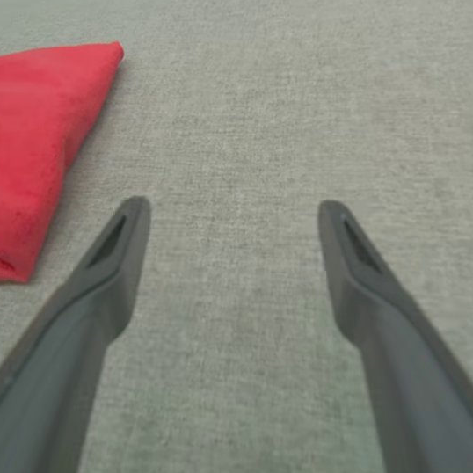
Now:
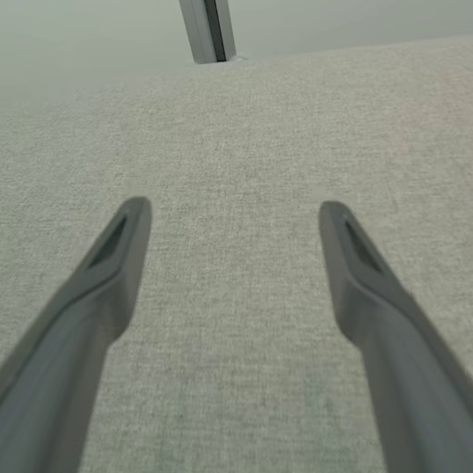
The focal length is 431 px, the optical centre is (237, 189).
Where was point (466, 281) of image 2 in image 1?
out of view
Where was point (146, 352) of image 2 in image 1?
[217, 228]
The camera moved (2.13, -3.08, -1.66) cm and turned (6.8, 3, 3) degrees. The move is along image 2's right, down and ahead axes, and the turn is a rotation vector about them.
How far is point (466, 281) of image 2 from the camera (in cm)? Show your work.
Same point in image 1: out of view, so can't triangulate
Depth by eye ≈ 16.5 cm
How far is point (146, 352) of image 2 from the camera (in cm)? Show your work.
Same point in image 1: (217, 228)
Lens distortion: small
Without the rotation = (217, 228) rotated by (-6.8, -3, -3) degrees = (197, 282)
Shift in y = 282 − 352 = -70 px
Pixels from centre = 282 − 189 = 93 px
Depth = (focal length × move down − pixels from centre × move ahead) ÷ shift = (431 × (-3.08) − 93 × (-1.66)) ÷ (-70) = (-1327.48 − (-154.38)) ÷ (-70) = -1173.1 ÷ (-70) = 16.8 cm
